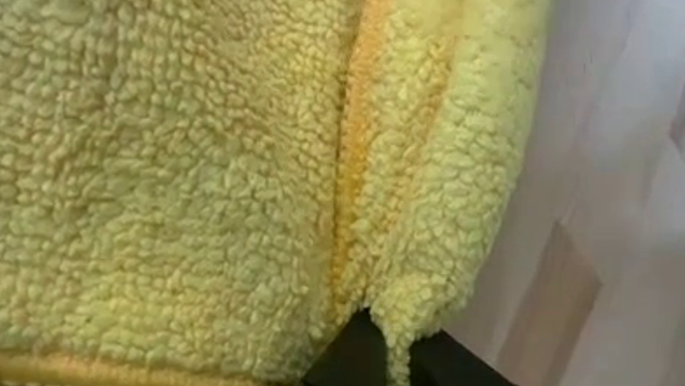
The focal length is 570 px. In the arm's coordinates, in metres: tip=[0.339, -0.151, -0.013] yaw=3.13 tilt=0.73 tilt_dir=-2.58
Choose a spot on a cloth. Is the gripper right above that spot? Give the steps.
Cloth: at (154, 133)
Where the gripper would land: (398, 341)
Gap right in the picture ≈ -0.047 m
Gap up in the picture ≈ 0.035 m
Picture right, in the arm's axes = (cos(yaw), sin(yaw)) = (cos(3.13), sin(3.13)) = (-1.000, 0.012)
Picture up, in the arm's axes = (-sin(yaw), cos(yaw)) = (-0.012, -1.000)
Move = gap right · picture right + gap up · picture up = -0.047 · (-1.000, 0.012) + 0.035 · (-0.012, -1.000) = (0.047, -0.036) m
Goal = tip + move = (0.339, -0.151) + (0.047, -0.036) = (0.386, -0.187) m
Distance to move = √(0.047² + (-0.036)²) = 0.059 m
Lined up (within 0.02 m)? 0.059 ≥ 0.02, so no
